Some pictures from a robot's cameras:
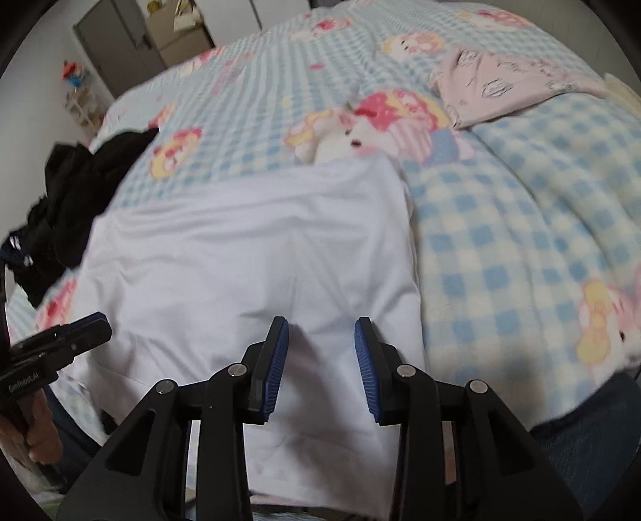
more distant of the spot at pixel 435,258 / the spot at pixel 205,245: the spot at pixel 205,245
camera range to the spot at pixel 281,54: 45 centimetres
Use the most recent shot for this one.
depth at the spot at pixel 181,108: 45 centimetres
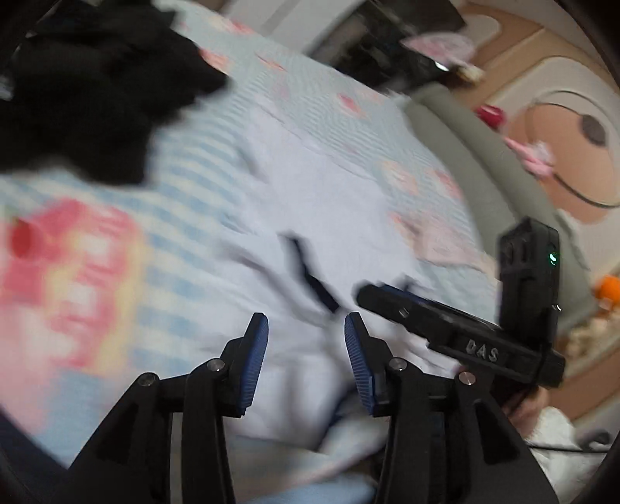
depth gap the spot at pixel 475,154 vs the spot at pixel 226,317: 66 centimetres
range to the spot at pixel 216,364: 7 centimetres
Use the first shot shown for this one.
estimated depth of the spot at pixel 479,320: 11 centimetres
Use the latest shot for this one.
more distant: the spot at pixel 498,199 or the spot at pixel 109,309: the spot at pixel 498,199
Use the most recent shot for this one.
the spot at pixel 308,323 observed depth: 15 centimetres
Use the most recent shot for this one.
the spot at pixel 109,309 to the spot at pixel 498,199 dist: 106 centimetres
